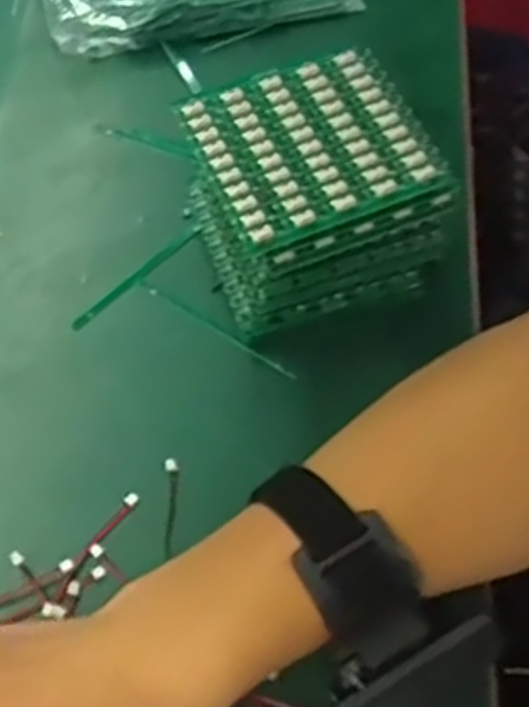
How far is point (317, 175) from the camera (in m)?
0.381
